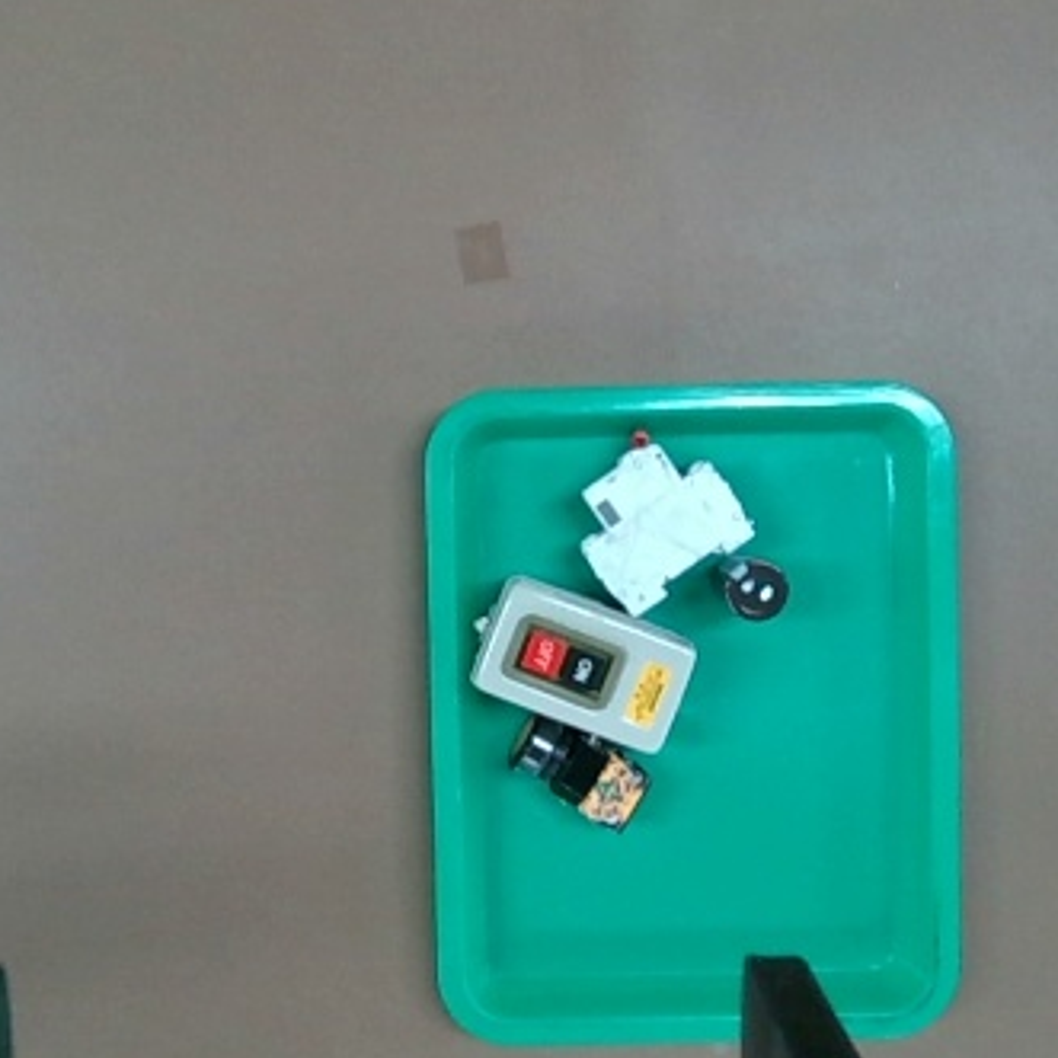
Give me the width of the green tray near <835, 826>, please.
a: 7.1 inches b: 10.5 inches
b
